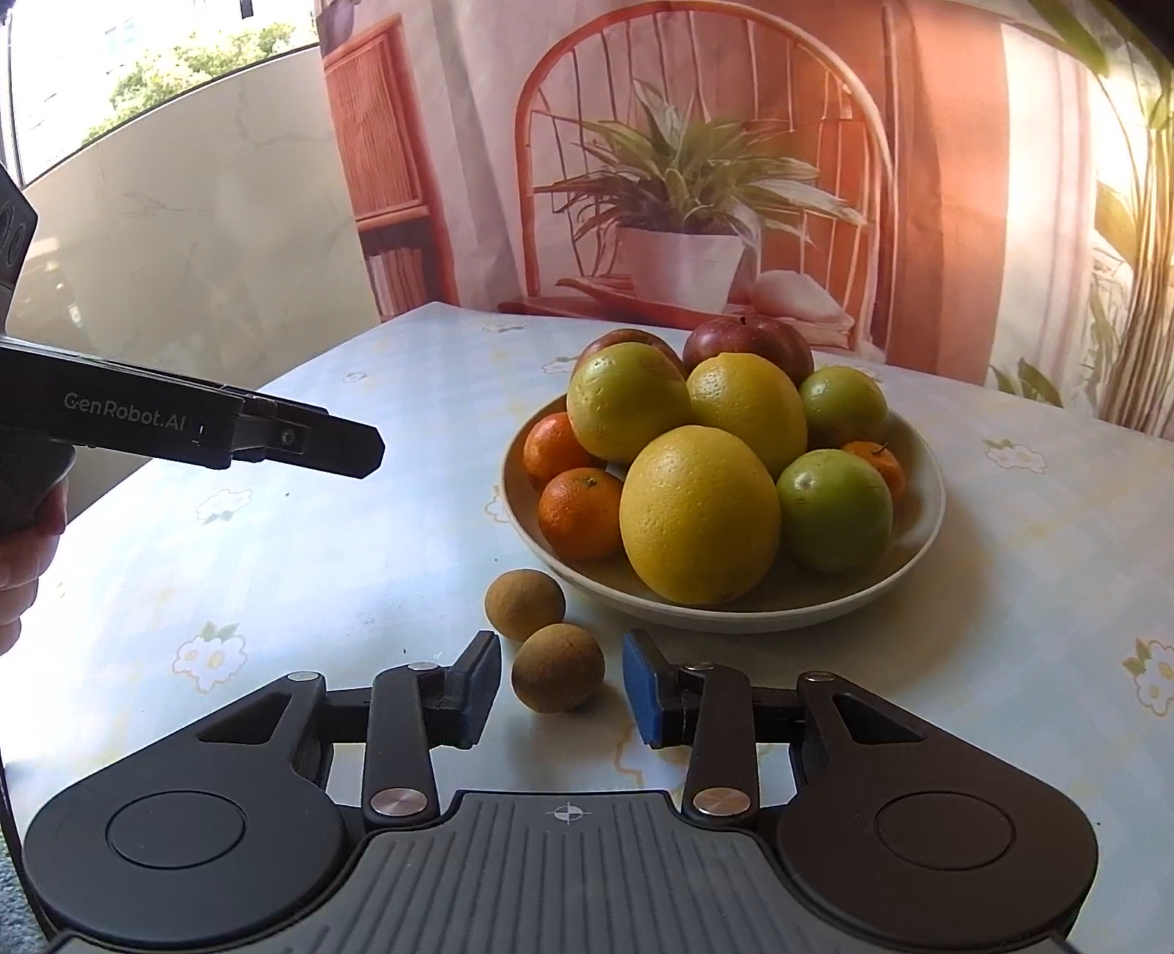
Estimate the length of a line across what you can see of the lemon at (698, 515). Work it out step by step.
Real size ≈ 5.3 cm
Opposite edges: (619, 515), (780, 515)
Size in the image = 780 - 619 = 161 px
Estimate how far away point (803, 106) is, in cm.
34.3
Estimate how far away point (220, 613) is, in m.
0.225
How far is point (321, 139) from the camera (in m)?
0.755
